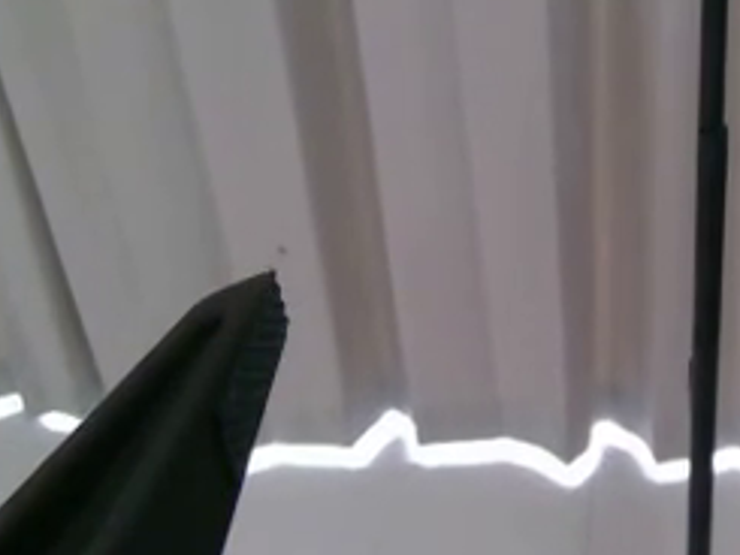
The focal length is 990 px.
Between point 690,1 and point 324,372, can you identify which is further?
point 324,372

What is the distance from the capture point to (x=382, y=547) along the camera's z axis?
1.413 m

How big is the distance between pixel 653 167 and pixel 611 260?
0.152m

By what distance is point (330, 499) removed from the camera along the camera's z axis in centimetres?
151.0

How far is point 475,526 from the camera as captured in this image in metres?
1.412

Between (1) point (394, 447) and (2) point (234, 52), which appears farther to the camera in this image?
(1) point (394, 447)

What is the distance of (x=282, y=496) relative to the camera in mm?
1534

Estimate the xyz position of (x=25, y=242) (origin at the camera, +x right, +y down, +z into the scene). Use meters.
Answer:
(-0.487, -0.047, 1.573)

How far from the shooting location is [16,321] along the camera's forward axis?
1.674 metres

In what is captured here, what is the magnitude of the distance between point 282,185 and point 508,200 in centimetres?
28.9

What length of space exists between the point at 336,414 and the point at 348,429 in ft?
0.136

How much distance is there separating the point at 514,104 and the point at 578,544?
0.620 meters

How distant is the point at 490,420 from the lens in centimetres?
145.1

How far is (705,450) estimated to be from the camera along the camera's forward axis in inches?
35.43

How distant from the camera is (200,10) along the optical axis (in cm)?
123.0

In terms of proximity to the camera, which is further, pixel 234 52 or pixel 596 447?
pixel 596 447

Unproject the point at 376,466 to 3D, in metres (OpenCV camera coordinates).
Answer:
(0.016, 0.294, 1.541)

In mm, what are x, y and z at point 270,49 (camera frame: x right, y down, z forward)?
(-109, -270, 1235)

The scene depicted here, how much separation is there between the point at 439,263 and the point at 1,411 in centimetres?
88.1

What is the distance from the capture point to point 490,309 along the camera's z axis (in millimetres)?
1358

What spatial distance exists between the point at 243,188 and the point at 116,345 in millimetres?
362
